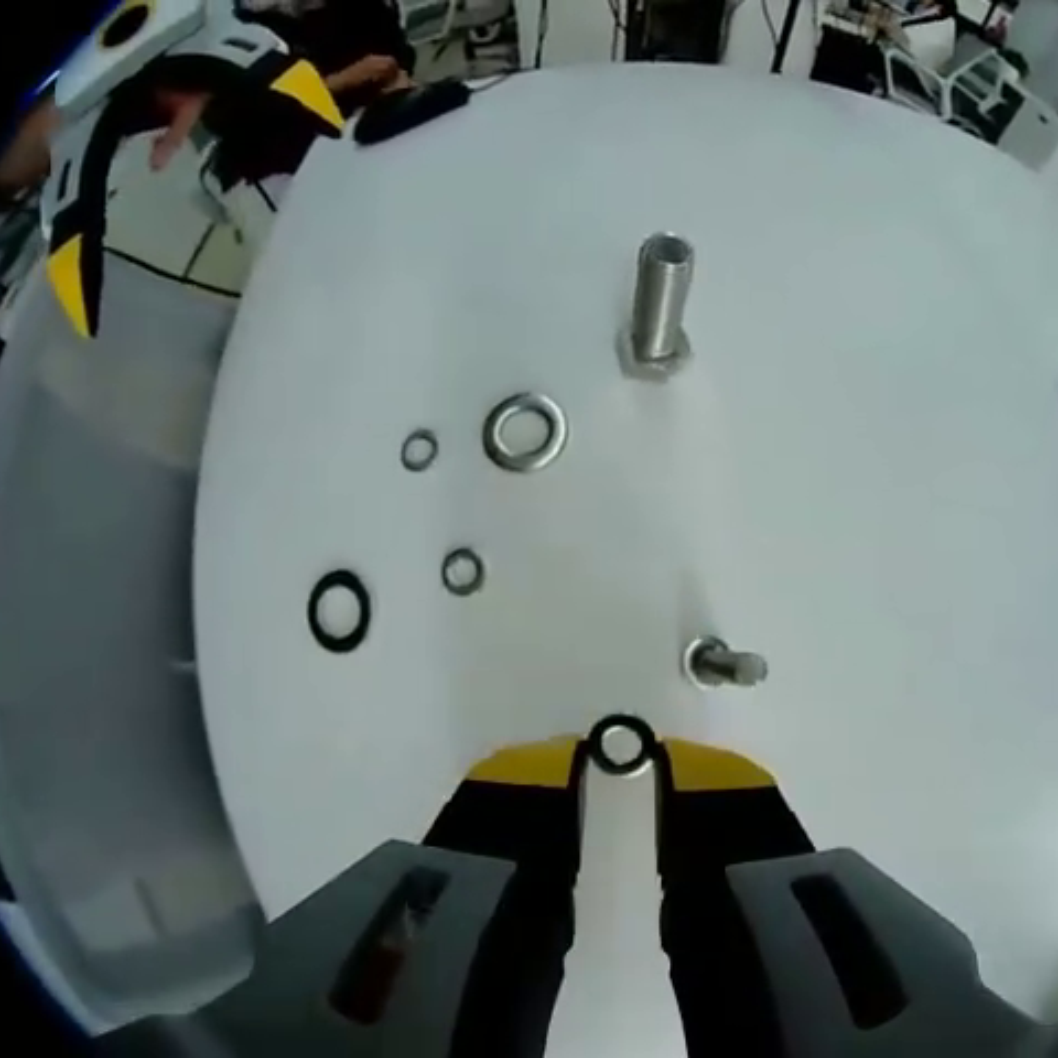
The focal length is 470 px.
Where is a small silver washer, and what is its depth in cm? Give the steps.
Position in the image: (527, 402)
Edges: (483, 432), (567, 432)
Size in the image = 567 − 483 = 84 px
Physical size ≈ 3.6 cm
Distance = focal length × physical size ÷ size in the image = 470 × 3.6 ÷ 84 = 20.1 cm
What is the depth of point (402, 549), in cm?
18.3
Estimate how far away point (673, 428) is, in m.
0.194
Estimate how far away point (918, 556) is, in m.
0.180
